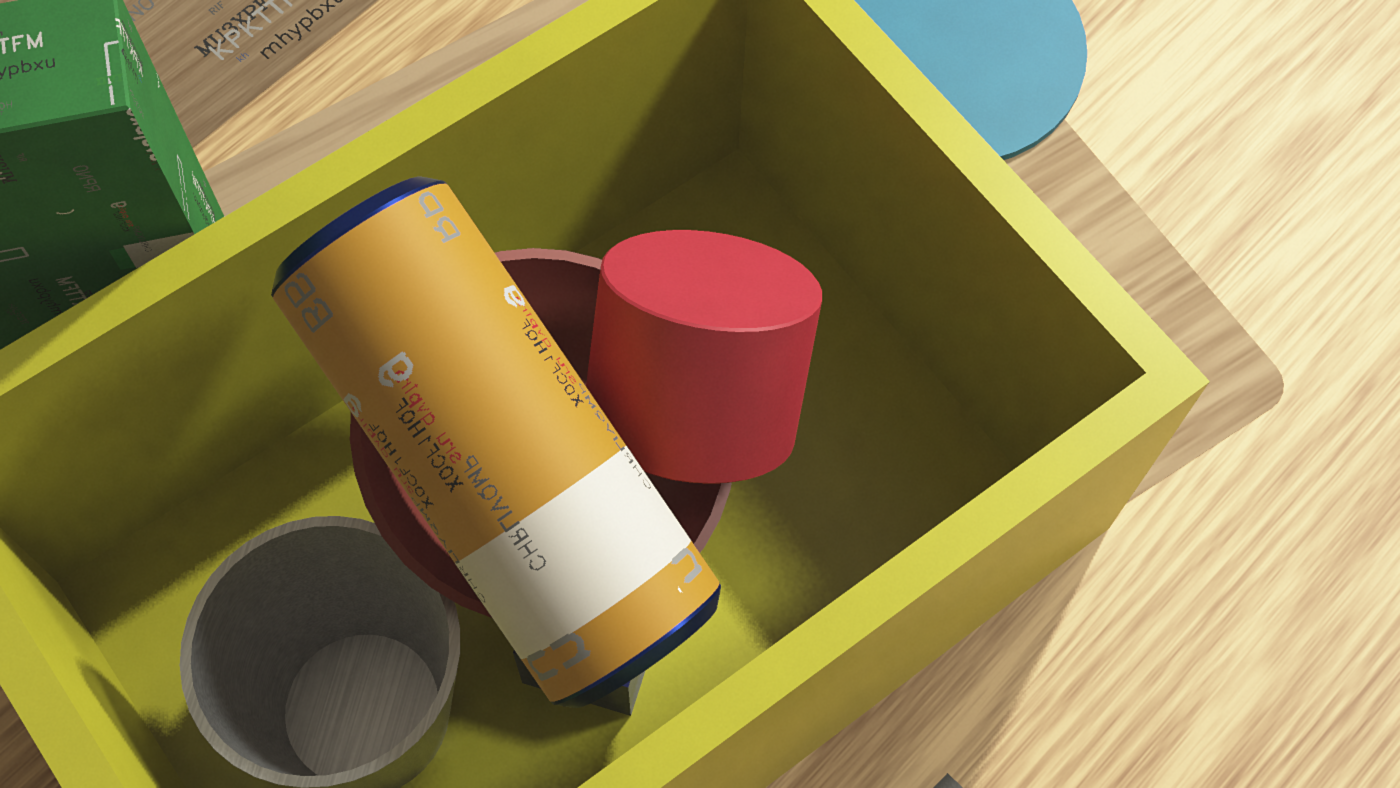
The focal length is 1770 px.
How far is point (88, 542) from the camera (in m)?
0.56
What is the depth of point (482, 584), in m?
0.44
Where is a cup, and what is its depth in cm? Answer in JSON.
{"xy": [321, 658], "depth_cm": 55.8}
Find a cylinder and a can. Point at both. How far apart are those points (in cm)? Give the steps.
Cylinder: at (703, 352), depth ≈ 44.7 cm
Can: at (496, 440), depth ≈ 42.9 cm
Difference across the image ≈ 5.5 cm
Depth difference = 44.7 - 42.9 = 1.8 cm
Straight-line distance = √(difference across the image² + depth difference²) = √(5.5² + 1.8²) = 5.8 cm
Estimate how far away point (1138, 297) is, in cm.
62.2
